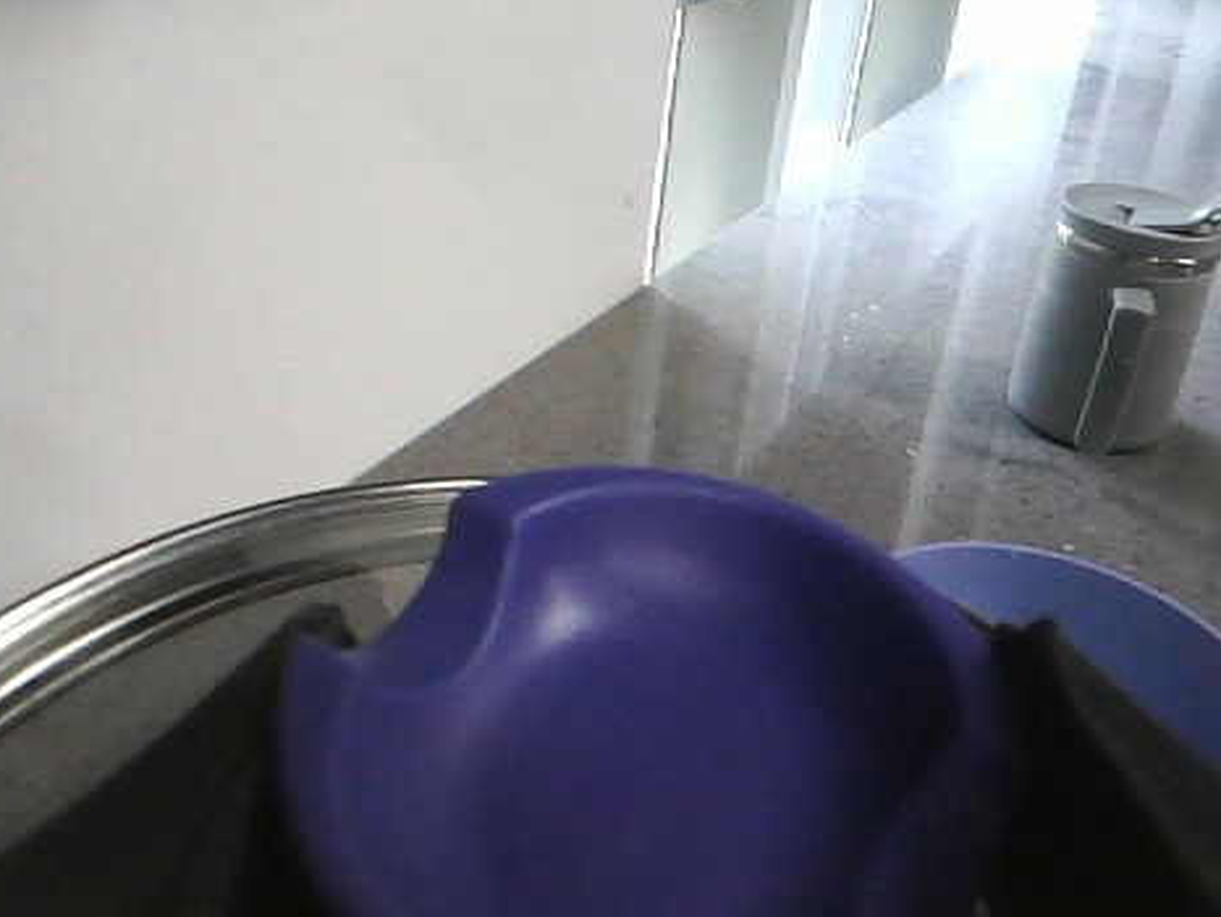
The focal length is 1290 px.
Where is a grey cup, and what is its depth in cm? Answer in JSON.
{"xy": [1133, 250], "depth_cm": 63.1}
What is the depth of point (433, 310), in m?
0.58
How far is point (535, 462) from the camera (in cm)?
59.4
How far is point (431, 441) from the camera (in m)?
0.60
